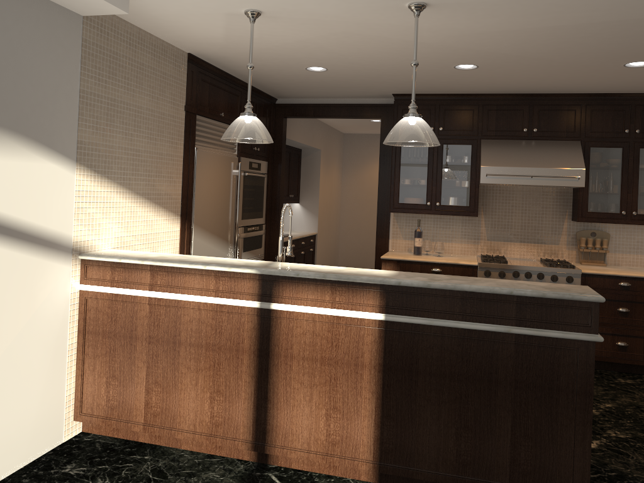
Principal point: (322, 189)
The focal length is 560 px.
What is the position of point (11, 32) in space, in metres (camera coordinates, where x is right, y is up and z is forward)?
(-1.54, 0.78, 2.75)

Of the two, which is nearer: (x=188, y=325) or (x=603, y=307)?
(x=188, y=325)

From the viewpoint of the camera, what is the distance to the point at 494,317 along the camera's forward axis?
2.72m

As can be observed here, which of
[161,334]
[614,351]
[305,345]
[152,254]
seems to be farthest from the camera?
[614,351]

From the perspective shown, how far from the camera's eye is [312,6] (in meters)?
3.21

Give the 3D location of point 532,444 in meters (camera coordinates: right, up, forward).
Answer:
(1.01, -1.23, 2.67)

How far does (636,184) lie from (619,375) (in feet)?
5.81

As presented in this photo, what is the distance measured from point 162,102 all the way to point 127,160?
0.61m

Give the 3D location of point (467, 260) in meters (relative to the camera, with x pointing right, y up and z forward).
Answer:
(1.43, -0.70, 5.46)

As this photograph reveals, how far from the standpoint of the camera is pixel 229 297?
3068mm

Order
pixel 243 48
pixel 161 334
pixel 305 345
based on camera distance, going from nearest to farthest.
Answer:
pixel 305 345 < pixel 161 334 < pixel 243 48

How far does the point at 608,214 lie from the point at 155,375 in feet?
14.3

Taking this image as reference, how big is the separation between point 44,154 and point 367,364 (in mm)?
2054

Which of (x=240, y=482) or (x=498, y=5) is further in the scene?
(x=498, y=5)

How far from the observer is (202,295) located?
10.2 ft

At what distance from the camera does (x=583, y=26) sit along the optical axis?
337 centimetres

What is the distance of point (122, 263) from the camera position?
3.24m

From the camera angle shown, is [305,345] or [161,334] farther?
[161,334]

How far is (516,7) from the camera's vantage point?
3088 mm

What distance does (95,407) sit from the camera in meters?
3.28

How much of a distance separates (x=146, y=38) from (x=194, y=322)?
6.65 ft

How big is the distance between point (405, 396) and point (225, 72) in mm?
3386

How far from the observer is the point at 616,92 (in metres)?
5.30
